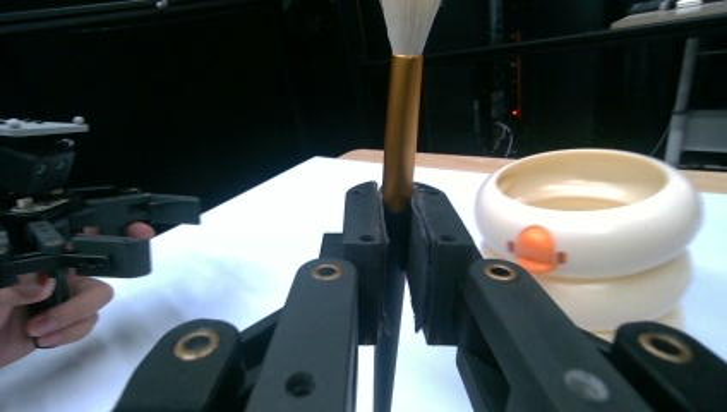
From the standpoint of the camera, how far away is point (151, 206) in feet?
0.982

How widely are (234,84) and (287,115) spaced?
256mm

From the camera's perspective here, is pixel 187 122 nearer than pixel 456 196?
No

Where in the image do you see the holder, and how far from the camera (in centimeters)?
(592, 232), 15.7 centimeters

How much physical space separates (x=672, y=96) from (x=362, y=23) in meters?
1.165

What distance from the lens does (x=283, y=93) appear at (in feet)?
4.676

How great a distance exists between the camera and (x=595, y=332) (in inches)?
6.98

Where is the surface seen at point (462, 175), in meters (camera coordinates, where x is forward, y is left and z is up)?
(0.478, -0.127, 0.038)

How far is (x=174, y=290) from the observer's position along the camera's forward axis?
374 mm

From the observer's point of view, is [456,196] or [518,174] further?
[456,196]

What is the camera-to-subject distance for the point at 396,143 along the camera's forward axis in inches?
3.63

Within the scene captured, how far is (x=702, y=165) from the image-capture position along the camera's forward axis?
150.6cm

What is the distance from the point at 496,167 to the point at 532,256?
0.377 meters

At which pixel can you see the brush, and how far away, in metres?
(400,129), 0.090 metres

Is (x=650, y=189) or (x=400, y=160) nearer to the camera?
(x=400, y=160)

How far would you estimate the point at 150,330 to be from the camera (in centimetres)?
32.3

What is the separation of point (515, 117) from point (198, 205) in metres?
1.901

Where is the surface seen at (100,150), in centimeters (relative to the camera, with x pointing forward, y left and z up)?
(94.0, 66.7, 14.1)

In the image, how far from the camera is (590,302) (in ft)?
0.554
